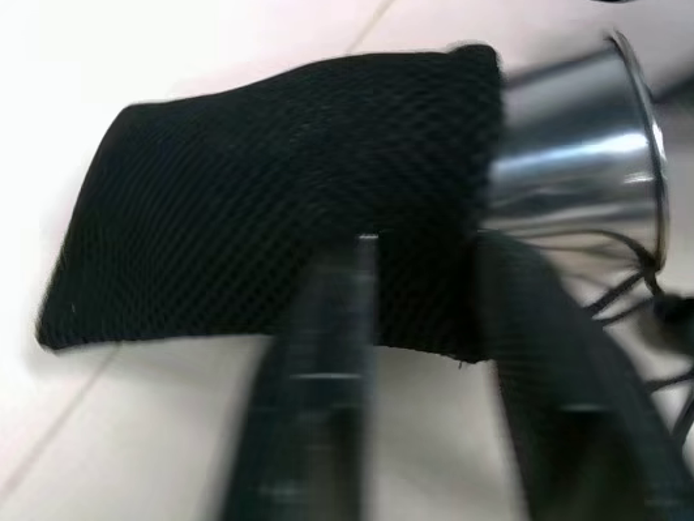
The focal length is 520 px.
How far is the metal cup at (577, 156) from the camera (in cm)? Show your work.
Physical span ~ 3.5 cm
Endpoints: (493, 162), (662, 151)
Span in pixels = sqrt((662 - 493)**2 + (162 - 151)**2) = 169 px
Depth = focal length * physical span / span in pixels = 520 * 3.5 / 169 = 10.8 cm
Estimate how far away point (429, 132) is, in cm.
10.3
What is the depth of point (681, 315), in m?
0.122
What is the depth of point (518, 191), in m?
0.105
